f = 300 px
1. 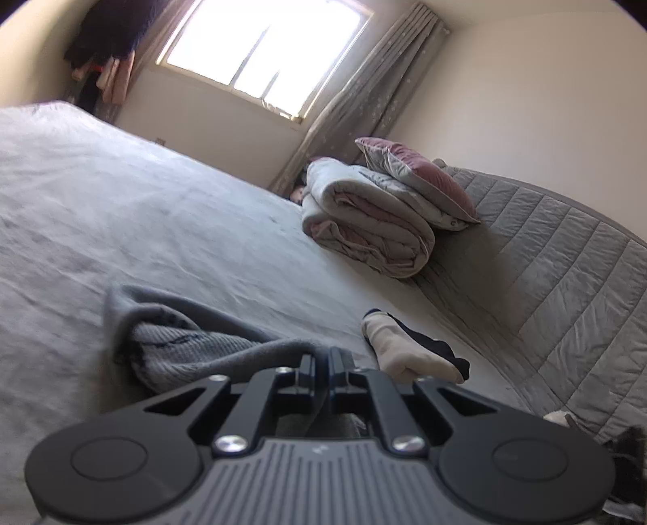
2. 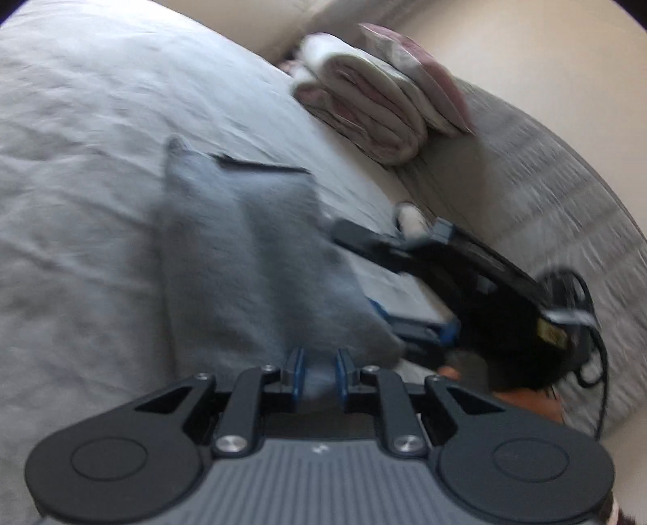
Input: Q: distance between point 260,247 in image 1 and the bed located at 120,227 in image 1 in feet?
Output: 1.1 ft
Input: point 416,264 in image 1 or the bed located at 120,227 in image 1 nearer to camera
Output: The bed located at 120,227 in image 1
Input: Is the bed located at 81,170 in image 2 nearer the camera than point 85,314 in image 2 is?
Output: Nope
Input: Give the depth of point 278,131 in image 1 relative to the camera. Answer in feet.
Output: 7.0 ft
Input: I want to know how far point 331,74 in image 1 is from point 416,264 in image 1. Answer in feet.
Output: 5.9 ft
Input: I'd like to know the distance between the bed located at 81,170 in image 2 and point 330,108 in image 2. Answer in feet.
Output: 2.8 ft
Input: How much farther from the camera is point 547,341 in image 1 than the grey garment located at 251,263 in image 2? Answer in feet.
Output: 1.6 ft
